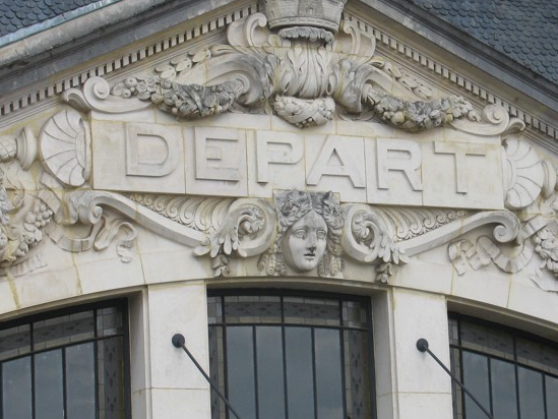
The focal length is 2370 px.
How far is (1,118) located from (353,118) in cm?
435

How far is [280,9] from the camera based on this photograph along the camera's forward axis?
27.7 m

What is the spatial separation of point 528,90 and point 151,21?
482 centimetres

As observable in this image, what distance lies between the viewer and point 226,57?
90.4ft

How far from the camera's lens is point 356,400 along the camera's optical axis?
91.8ft

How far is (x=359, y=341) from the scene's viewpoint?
28.1m

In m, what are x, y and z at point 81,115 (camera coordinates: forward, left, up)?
(26.78, 2.22, 1.06)

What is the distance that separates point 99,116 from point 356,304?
3912mm

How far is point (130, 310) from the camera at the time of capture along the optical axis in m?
27.0

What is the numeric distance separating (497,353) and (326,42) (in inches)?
173

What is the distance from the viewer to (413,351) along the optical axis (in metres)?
27.7

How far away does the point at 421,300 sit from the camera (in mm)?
27878

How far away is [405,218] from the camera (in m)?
28.0

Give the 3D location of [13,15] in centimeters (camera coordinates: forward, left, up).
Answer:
(2783, 311, 227)

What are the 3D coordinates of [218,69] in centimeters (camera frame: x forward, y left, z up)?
(2752, 71, 162)

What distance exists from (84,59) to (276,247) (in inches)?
122

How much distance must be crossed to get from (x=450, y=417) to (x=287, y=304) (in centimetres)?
234

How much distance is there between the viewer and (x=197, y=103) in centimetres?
2712
